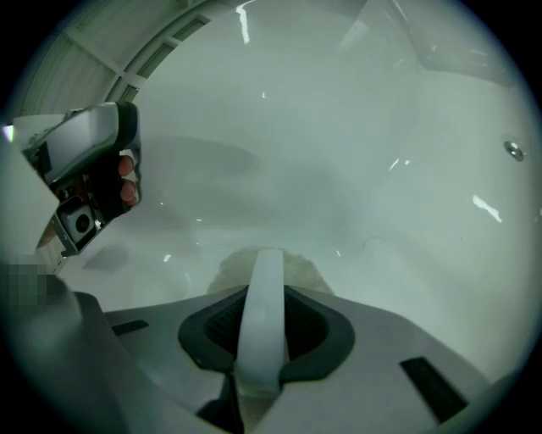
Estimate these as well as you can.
i need the depth for the point at (x=200, y=111)
I need it in mm.
about 145 millimetres
Identify the one closer to the camera: the point at (x=229, y=141) or the point at (x=365, y=240).
the point at (x=229, y=141)
Quick one: depth of the point at (x=313, y=180)? I need it in mm.
about 215 millimetres
Say the depth of the point at (x=295, y=181). I need it in mm.
about 212 millimetres
How far away from the viewer does the point at (x=384, y=221) sit? I need it in mm.
about 222 millimetres
So how far is the point at (x=365, y=240) from the point at (x=379, y=258)? I need it in mm.
about 56 millimetres
How far off is the point at (x=379, y=258) from whoever took this picture? I need it in mm.
about 224 millimetres
